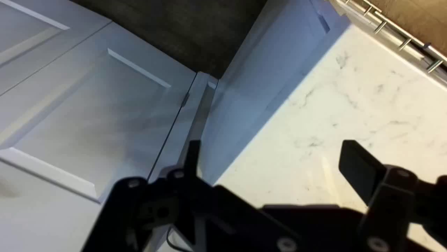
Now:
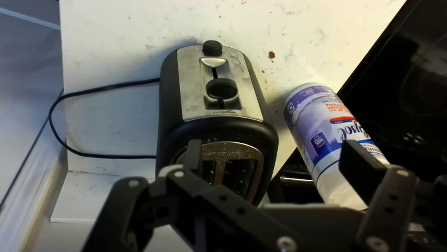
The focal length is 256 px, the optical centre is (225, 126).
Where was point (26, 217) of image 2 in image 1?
out of view
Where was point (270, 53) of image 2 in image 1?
hidden
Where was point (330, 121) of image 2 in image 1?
out of view
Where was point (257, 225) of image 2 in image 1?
on the gripper
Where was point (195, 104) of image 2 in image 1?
out of view
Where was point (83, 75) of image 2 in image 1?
hidden
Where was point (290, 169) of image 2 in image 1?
out of view
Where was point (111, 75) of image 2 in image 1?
hidden
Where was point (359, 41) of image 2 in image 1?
out of view
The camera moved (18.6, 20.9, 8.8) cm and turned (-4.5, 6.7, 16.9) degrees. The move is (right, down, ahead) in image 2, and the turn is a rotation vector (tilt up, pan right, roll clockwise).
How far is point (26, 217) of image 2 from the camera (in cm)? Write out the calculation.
Match in image 1: out of view, so can't triangulate
Depth ≈ 46.9 cm
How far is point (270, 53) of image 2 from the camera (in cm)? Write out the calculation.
Match in image 1: hidden, so can't triangulate
Depth ≈ 42.4 cm
